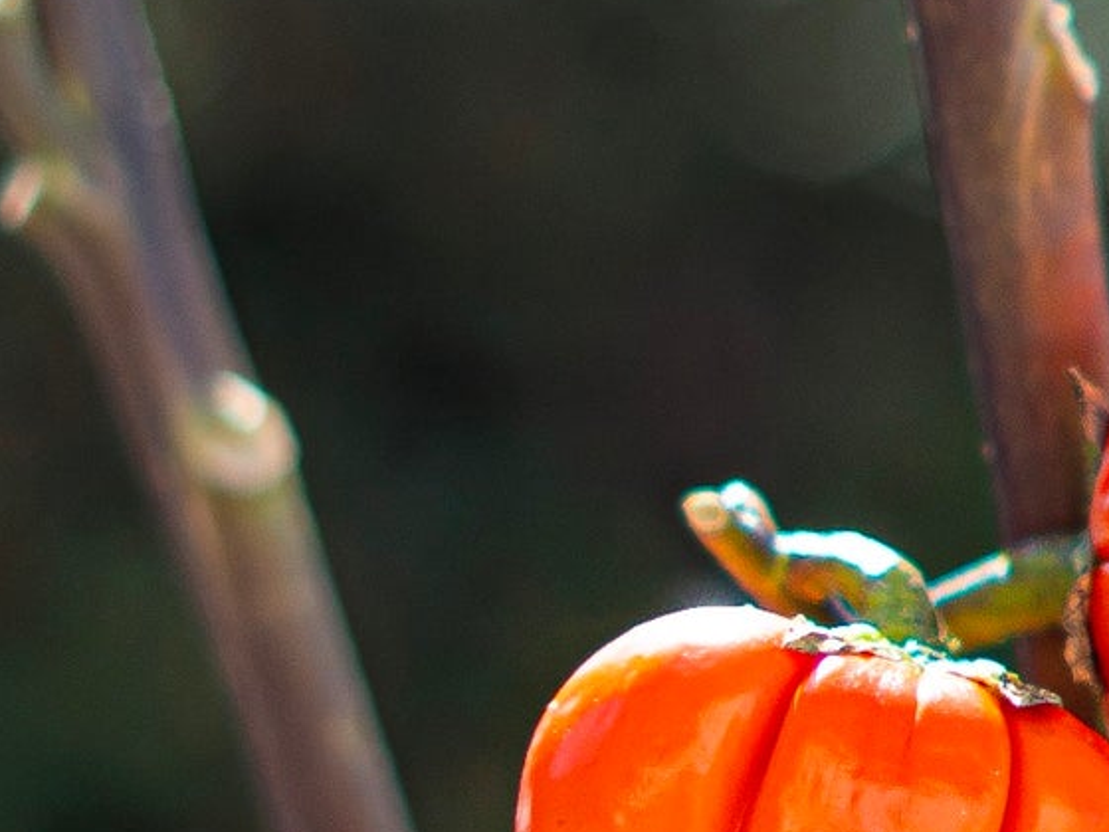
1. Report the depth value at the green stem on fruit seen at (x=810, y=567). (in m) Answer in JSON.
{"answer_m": 0.344}
